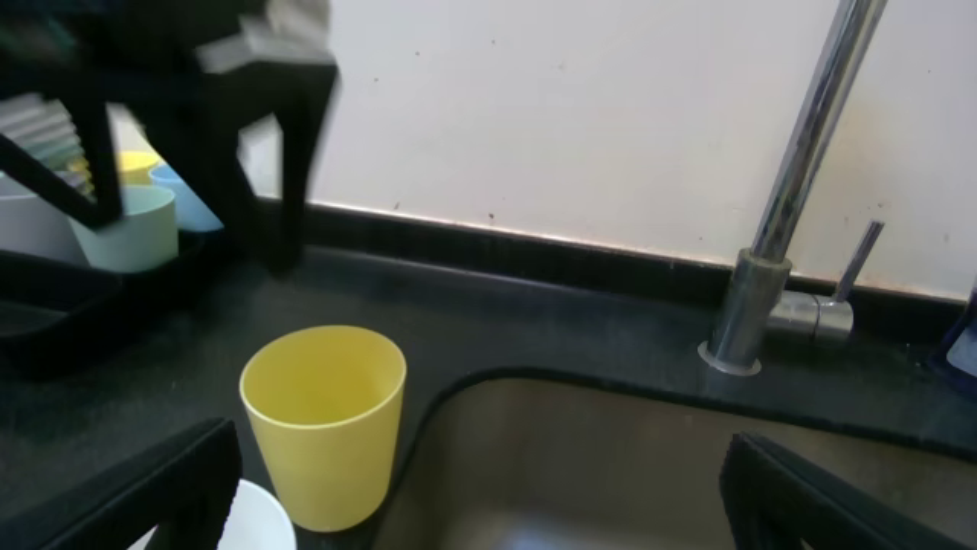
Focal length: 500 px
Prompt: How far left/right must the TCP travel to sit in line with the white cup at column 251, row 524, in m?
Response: left by 0.082 m

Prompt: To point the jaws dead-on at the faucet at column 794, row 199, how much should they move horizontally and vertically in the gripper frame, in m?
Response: right by 0.206 m and down by 0.039 m

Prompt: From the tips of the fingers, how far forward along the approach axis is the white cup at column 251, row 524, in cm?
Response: 3.6 cm

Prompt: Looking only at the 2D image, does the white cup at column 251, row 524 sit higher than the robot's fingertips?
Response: no

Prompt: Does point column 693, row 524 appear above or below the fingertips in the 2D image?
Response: below

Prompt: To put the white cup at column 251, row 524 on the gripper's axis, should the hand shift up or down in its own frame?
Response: down

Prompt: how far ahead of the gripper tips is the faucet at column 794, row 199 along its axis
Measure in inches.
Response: 10.1 in

